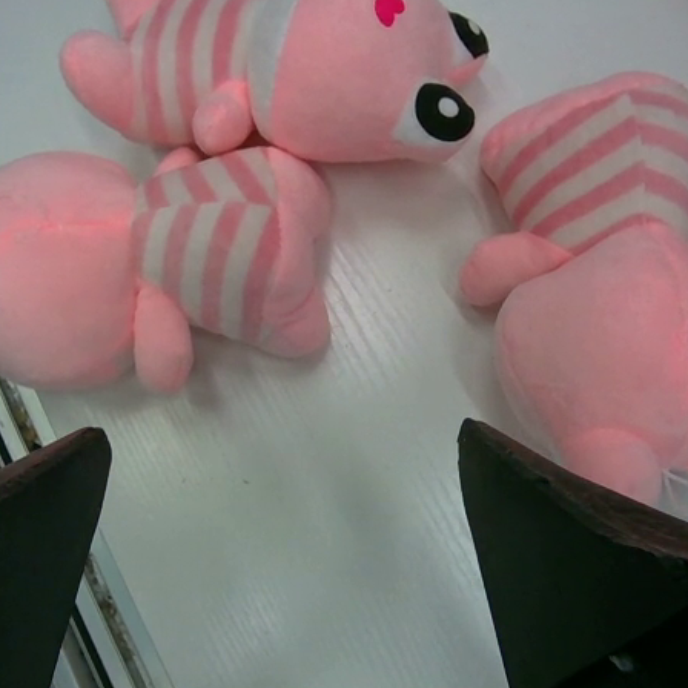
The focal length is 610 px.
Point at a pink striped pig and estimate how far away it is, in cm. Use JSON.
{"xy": [346, 74], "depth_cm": 25.4}
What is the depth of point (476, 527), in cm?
13.4
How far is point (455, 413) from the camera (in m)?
0.299
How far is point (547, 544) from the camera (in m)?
0.095
